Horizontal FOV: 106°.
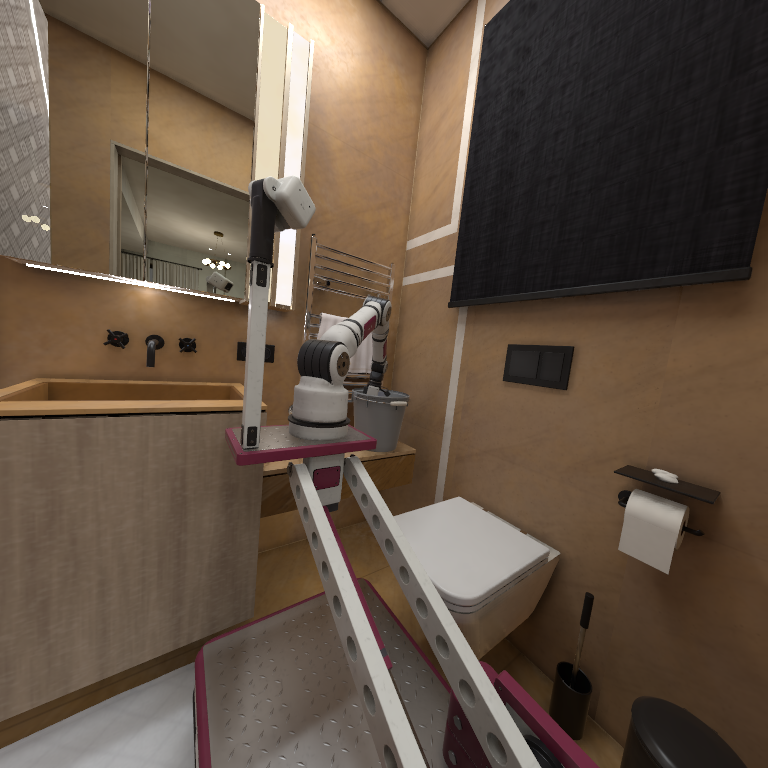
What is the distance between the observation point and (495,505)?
1.187 metres

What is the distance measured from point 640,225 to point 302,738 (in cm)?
149.0

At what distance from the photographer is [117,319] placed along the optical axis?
1.033 meters

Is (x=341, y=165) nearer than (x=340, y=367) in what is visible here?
No

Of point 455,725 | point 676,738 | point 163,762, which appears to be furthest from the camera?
point 163,762

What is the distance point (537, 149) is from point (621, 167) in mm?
324

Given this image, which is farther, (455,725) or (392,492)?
(392,492)

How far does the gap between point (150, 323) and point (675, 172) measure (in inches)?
66.96

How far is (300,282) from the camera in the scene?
4.535ft

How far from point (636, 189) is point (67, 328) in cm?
181.4

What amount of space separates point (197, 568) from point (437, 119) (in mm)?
2225

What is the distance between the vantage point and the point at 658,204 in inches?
30.05

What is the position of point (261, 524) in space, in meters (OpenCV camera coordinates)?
(-0.616, 0.706, 1.442)

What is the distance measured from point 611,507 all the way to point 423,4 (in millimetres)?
2344

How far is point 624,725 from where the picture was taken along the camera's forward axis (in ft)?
2.732

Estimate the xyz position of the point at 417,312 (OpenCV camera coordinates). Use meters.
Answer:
(0.188, -0.401, 1.611)

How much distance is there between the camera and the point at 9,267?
87.8cm

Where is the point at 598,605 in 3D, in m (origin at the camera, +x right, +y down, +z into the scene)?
(0.666, 0.688, 0.891)

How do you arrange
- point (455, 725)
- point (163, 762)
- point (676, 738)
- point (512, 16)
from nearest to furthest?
point (455, 725), point (676, 738), point (163, 762), point (512, 16)

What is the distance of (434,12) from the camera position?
1428 millimetres

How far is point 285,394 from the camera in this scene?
141.8 centimetres

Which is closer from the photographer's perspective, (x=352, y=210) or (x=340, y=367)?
(x=340, y=367)

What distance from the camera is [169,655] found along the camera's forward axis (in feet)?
3.118
